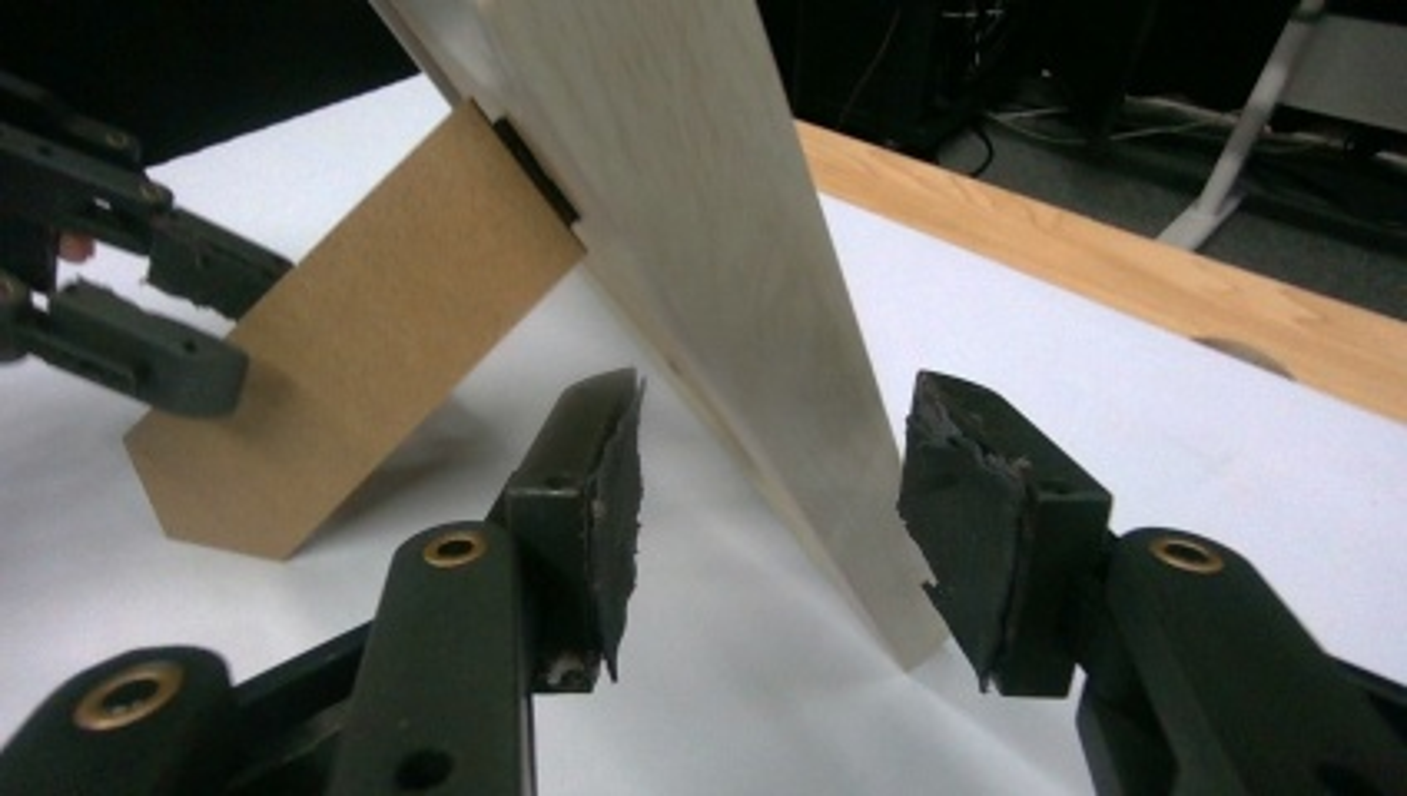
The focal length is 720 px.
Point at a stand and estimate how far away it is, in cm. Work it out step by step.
Pixel: (350, 363)
Edges: (280, 280), (421, 420)
Span in the image = √((421 - 280)² + (420 - 280)²) = 199 px
True span ≈ 4.9 cm
Depth = focal length × true span / span in the image = 720 × 4.9 / 199 = 17.7 cm
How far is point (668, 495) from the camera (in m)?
0.247
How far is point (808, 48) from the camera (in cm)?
142.2
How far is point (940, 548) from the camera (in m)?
0.090
